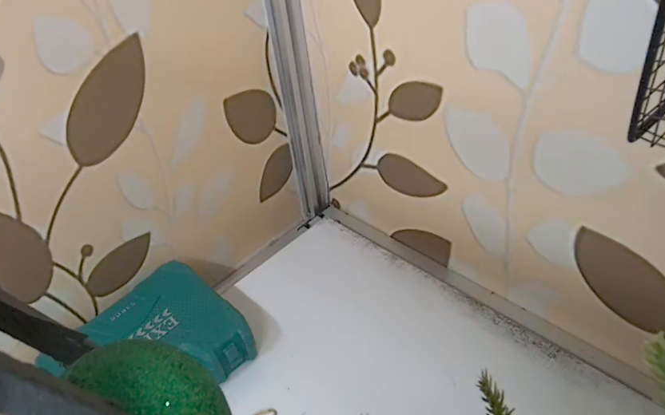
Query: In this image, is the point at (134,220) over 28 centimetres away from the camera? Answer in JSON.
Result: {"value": true}
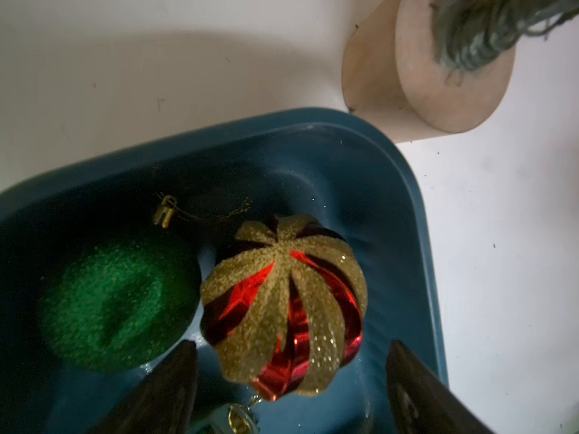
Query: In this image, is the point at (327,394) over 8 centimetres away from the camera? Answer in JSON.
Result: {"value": true}
